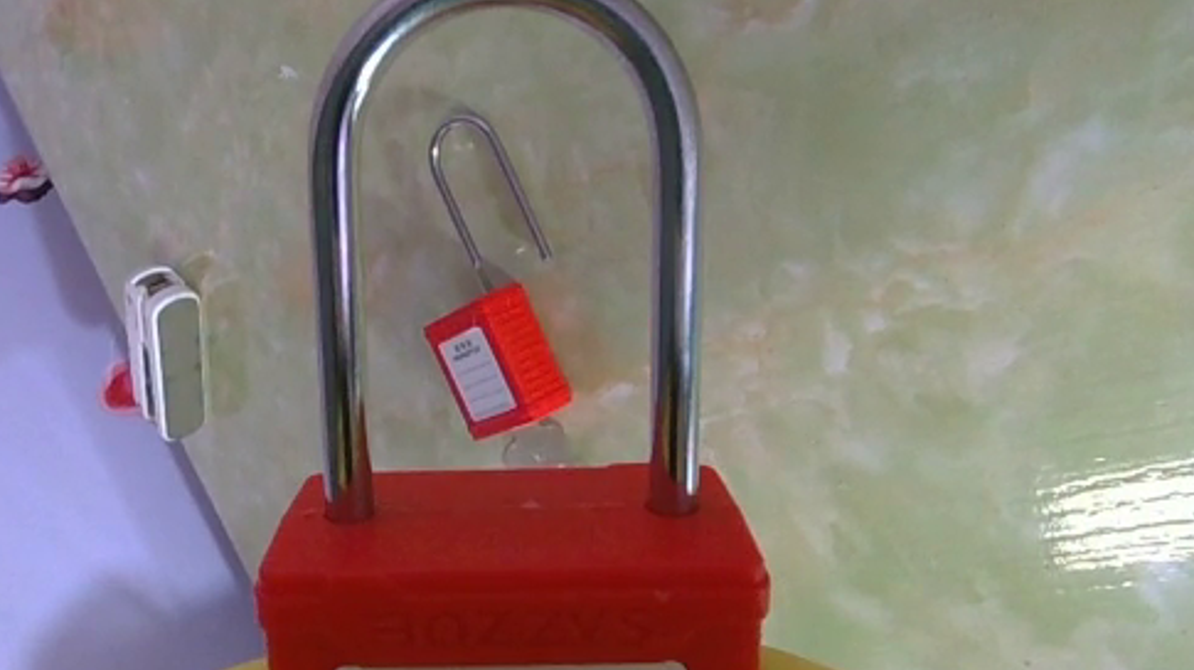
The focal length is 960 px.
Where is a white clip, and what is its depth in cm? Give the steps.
Location: (166, 353)
Opposite edges: (162, 266), (167, 439)
Size in pixels = √((167 − 162)² + (439 − 266)²) = 173 px
Actual size ≈ 10.3 cm
Distance from the camera = focal length × actual size ÷ size in pixels = 960 × 10.3 ÷ 173 = 57.2 cm
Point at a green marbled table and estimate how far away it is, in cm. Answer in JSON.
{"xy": [983, 230], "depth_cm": 21.1}
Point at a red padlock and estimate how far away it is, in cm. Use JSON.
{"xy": [515, 599], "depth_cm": 7.0}
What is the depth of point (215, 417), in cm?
57.1
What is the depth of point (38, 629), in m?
0.639
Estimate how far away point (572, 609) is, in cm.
7.0
